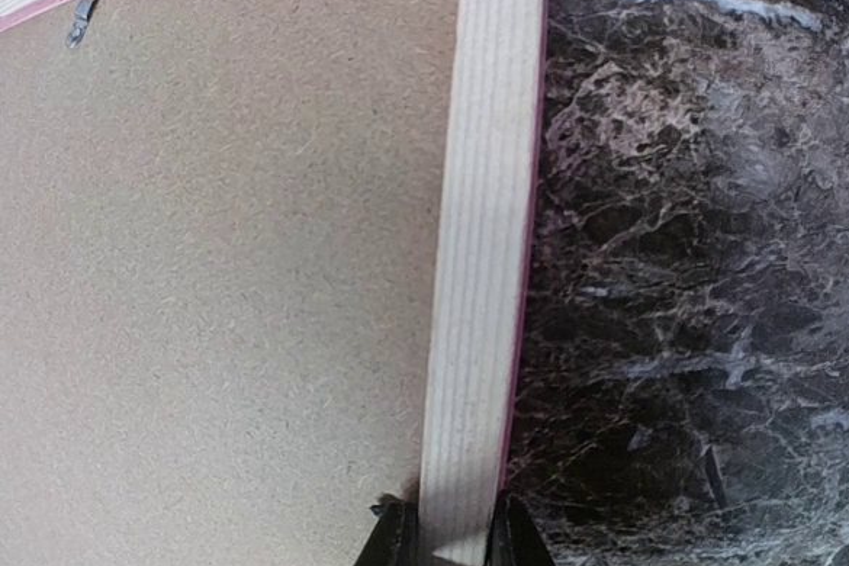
Is it a move to the right to line the TCP up with the small metal clip at pixel (84, 7)? (yes/no) -> No.
In the gripper frame, what's the up/down move from the current aim to the small metal clip at pixel (84, 7)? Reply in plain English. -> Go 4.4 in up.
How much reach is still needed along the approach axis to get level with the small metal clip at pixel (84, 7)? Reply in plain English. -> I'd say 2.7 in.
